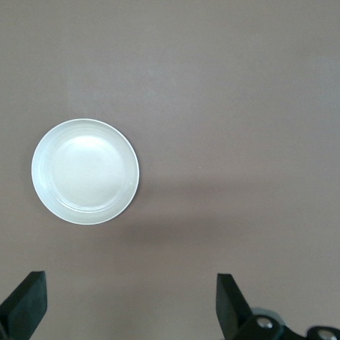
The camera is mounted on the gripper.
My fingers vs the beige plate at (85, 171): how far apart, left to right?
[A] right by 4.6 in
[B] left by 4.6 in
[B] left by 4.6 in
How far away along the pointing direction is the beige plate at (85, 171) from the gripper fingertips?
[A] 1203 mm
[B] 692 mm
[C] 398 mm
[C] 398 mm
